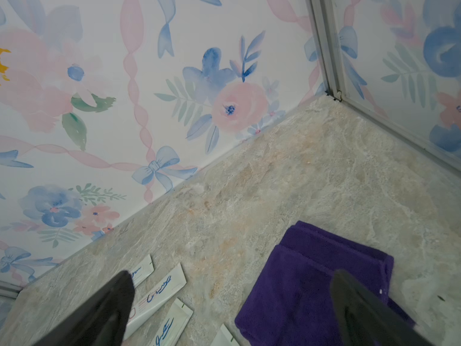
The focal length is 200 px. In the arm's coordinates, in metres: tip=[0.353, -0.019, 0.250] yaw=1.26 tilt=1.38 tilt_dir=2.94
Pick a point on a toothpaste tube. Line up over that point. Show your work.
Toothpaste tube: pixel (172, 326)
Spot straight below the gripper: below the image
Gap right in the image ≈ -0.247 m
Gap up in the image ≈ 0.063 m
Image right, in the arm's axes = (cos(yaw), sin(yaw)) = (cos(1.26), sin(1.26)) = (0.306, 0.952)
Image up, in the arm's axes = (-sin(yaw), cos(yaw)) = (-0.952, 0.306)
Move = gap right · image right + gap up · image up = -0.247 · (0.306, 0.952) + 0.063 · (-0.952, 0.306) = (-0.136, -0.216) m
Target = tip + move = (0.353, -0.019) + (-0.136, -0.216) = (0.217, -0.235) m
Length of the move = √((-0.136)² + (-0.216)²) = 0.255 m
Lined up to begin with (within 0.02 m)? 0.255 ≥ 0.02, so no
